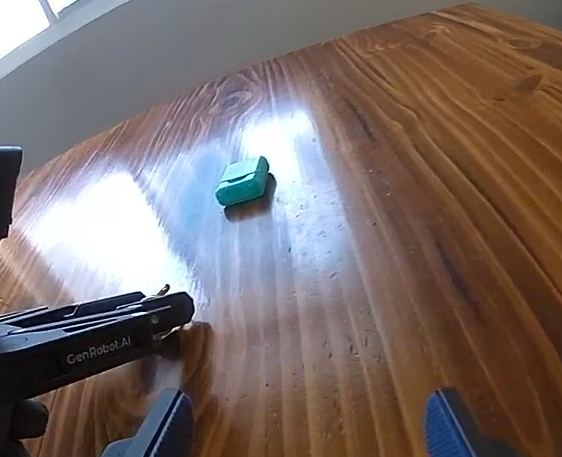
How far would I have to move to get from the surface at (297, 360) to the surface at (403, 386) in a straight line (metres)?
Close to 0.056 metres.
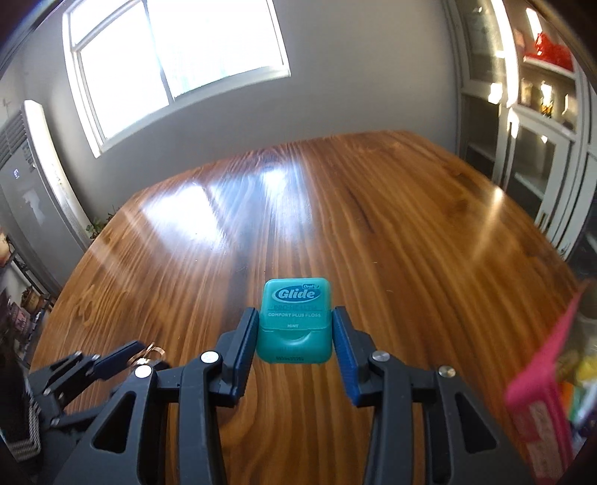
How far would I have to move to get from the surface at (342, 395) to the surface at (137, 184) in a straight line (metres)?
Close to 1.574 metres.
